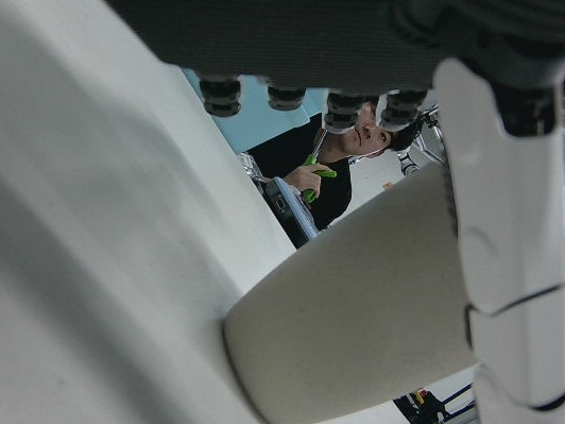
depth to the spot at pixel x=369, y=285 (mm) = 171
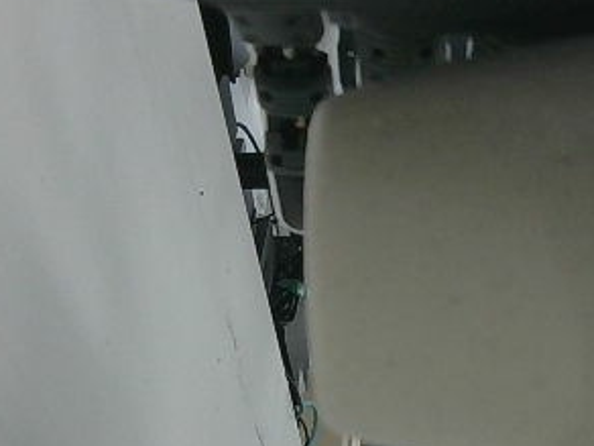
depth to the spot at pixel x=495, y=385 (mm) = 104
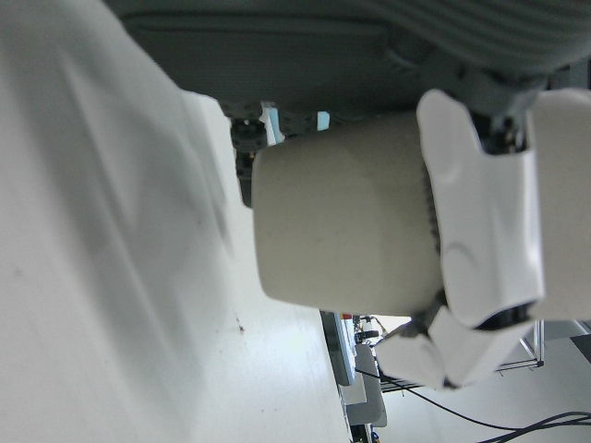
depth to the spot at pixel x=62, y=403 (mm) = 95
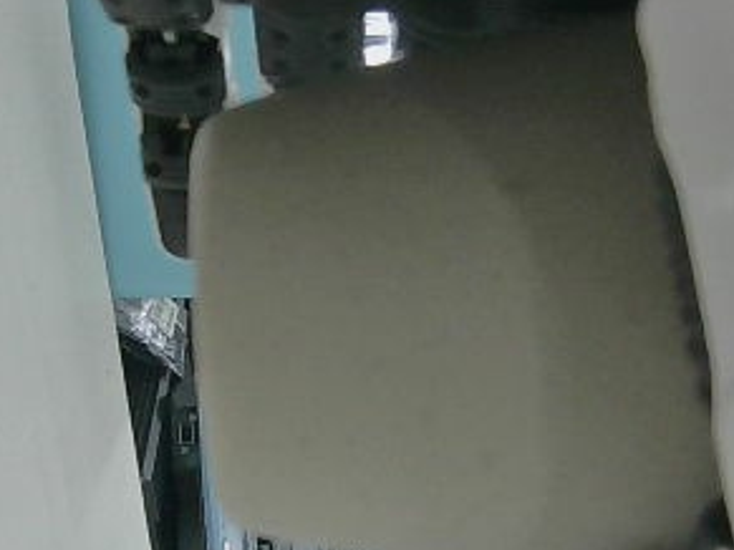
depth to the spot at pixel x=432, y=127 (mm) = 109
